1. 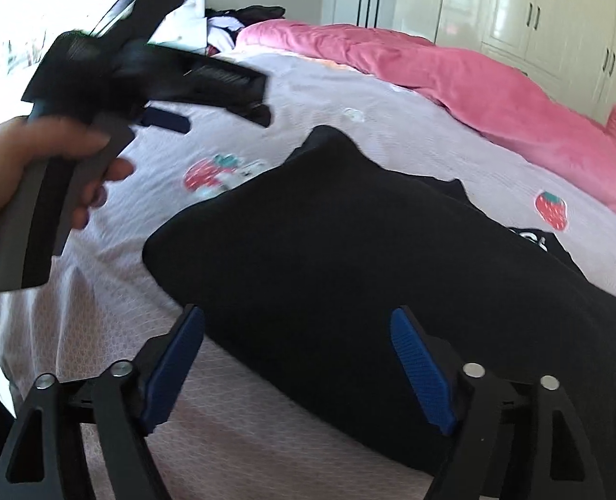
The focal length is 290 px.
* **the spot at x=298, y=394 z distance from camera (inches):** 5.1
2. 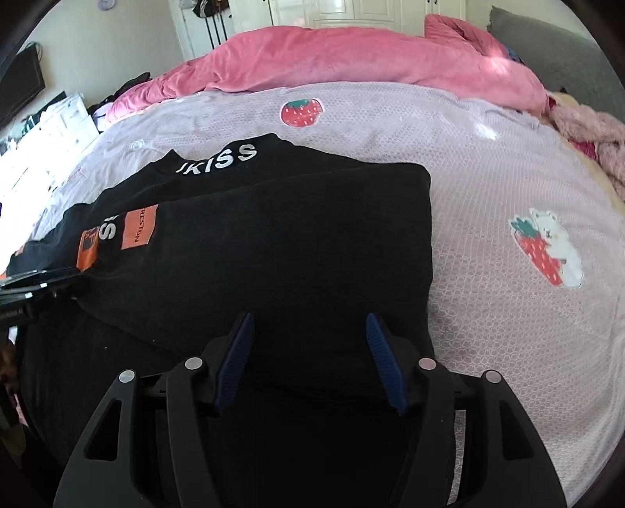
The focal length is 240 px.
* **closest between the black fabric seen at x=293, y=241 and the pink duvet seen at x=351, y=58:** black fabric
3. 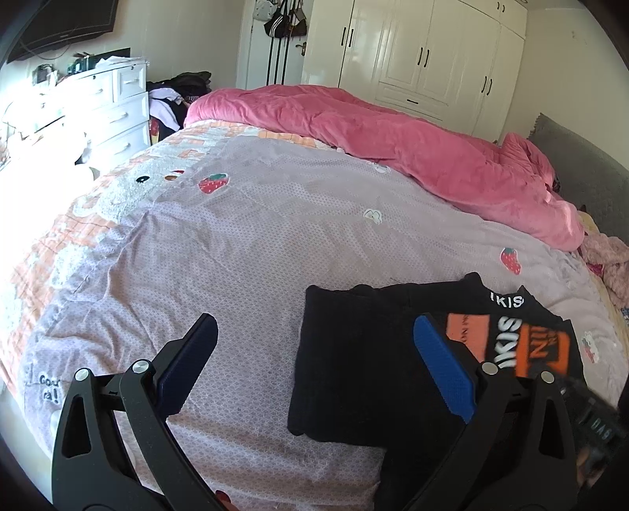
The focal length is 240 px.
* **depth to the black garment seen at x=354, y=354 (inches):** 7.5
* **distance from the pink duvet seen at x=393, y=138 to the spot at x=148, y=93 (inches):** 55.5
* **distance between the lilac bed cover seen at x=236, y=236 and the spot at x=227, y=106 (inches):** 24.4
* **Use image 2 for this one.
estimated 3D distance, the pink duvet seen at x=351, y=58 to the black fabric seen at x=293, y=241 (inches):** 13.9
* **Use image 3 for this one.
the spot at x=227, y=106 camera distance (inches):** 26.3
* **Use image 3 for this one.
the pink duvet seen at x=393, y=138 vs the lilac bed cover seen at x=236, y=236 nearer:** lilac bed cover
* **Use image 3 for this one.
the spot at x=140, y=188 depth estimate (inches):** 13.9
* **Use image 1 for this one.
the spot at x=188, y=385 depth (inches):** 5.0
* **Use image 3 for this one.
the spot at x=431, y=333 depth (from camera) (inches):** 3.6
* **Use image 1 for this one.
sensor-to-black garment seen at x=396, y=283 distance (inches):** 6.8
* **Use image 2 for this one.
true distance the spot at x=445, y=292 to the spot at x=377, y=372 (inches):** 2.4
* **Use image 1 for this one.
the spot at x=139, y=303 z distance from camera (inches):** 6.1
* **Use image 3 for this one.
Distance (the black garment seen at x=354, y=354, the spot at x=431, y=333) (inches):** 4.4
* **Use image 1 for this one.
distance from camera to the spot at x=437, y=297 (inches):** 6.7
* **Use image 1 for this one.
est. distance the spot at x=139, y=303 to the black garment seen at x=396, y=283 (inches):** 6.2
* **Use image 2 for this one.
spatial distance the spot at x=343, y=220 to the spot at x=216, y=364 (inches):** 4.1
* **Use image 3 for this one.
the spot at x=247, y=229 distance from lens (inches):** 12.2
